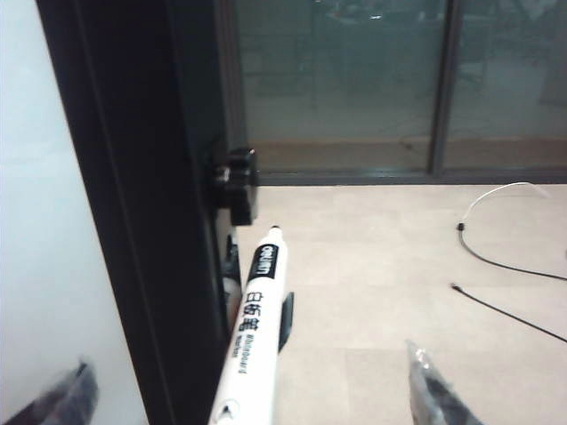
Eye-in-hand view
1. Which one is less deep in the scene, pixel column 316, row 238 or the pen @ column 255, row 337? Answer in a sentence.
Comparing pixel column 316, row 238 with the pen @ column 255, row 337, the nearer to the camera is the pen @ column 255, row 337.
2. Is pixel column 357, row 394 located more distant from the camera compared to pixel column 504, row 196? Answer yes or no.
no
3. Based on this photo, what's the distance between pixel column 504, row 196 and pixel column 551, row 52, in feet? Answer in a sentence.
Pixel column 551, row 52 lies at a distance from pixel column 504, row 196 of about 2.3 ft.
